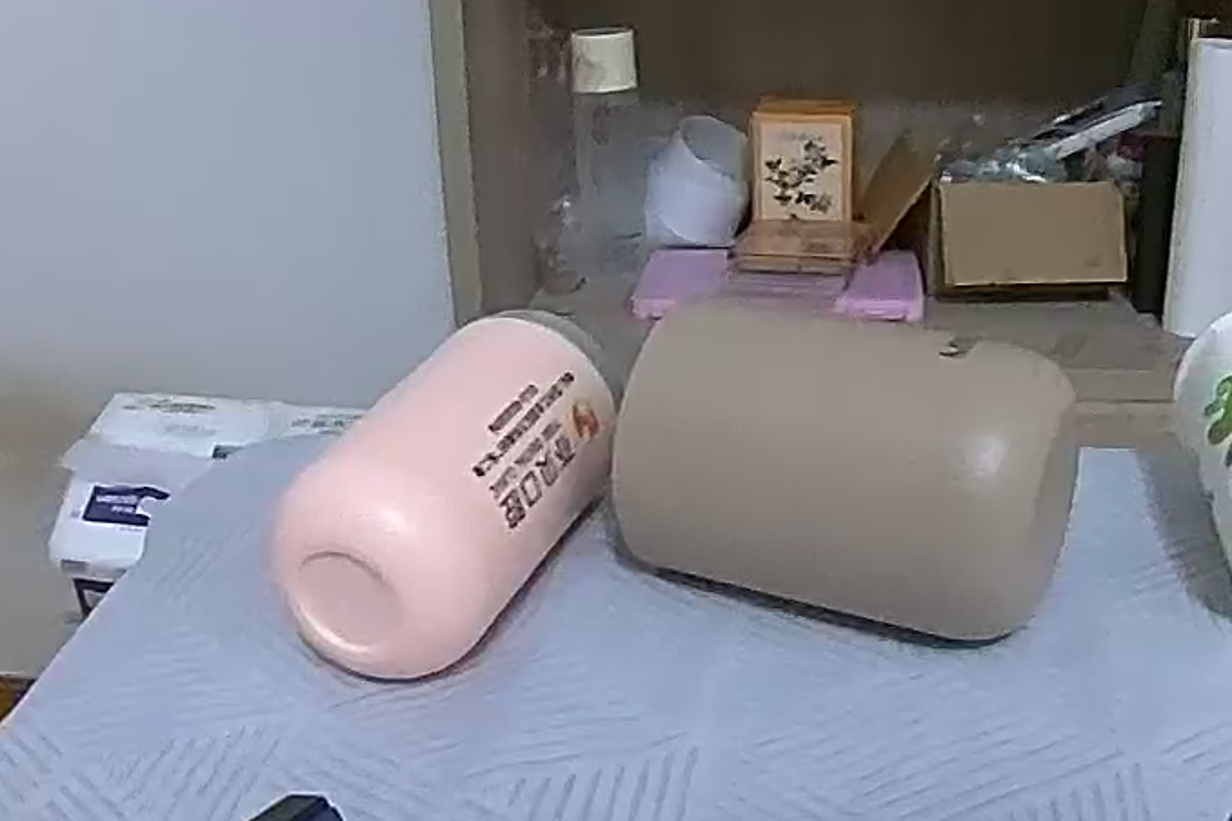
If the beige cylinder stays put, which way does the pink bottle go to reach it, right or left?
Right.
Would you say the pink bottle is narrower than 1.4 inches?
No.
